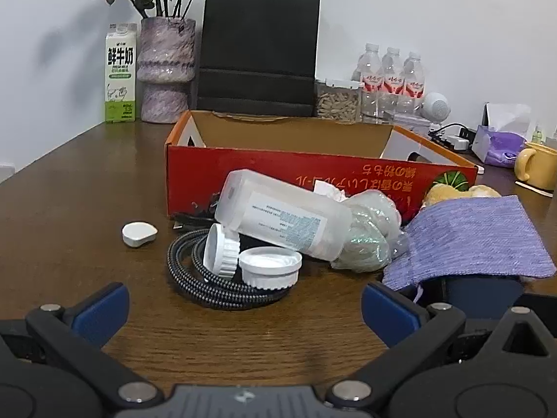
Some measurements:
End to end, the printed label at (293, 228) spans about 5.5 cm.
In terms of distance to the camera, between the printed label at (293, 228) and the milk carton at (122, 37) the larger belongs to the milk carton.
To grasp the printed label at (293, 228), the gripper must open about 2.6 cm.
